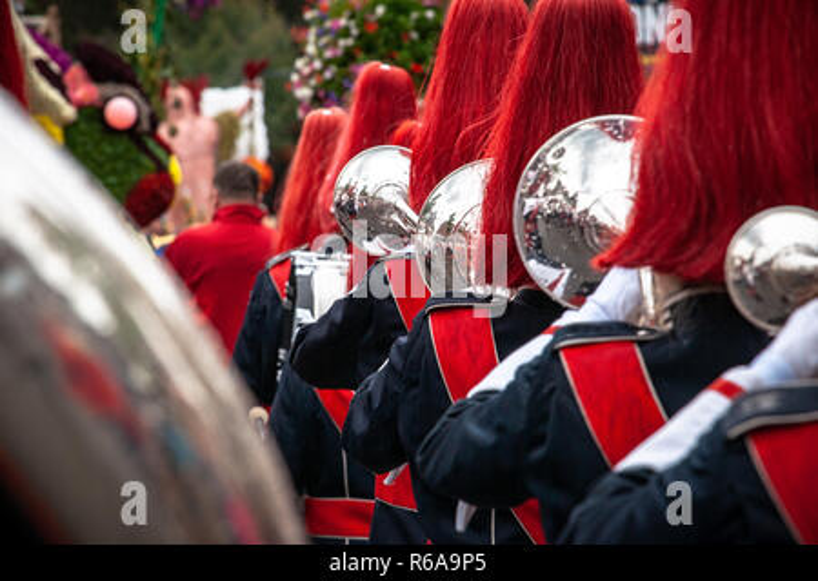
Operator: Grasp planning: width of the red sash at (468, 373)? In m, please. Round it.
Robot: 0.1 metres
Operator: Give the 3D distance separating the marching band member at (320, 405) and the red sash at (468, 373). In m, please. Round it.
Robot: 1.6 metres
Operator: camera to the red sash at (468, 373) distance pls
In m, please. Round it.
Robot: 3.1 metres
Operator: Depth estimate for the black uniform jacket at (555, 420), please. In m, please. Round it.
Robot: 2.5 metres
